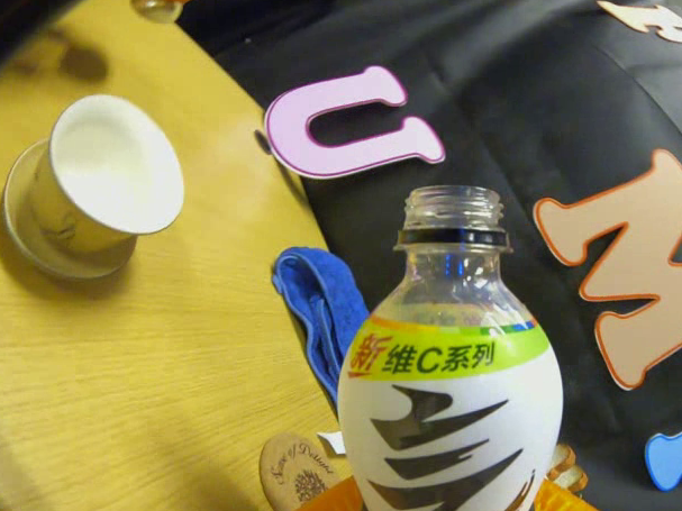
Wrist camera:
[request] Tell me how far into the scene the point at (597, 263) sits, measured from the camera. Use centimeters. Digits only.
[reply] 43.2
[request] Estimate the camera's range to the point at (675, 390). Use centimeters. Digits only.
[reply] 33.8
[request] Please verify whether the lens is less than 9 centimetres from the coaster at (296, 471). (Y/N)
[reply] N
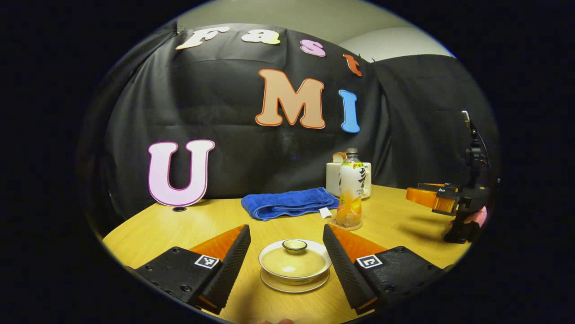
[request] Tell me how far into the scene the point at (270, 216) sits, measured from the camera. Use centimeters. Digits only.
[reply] 39.6
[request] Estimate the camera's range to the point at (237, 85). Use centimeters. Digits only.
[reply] 51.7
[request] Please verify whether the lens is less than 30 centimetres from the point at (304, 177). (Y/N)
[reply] N
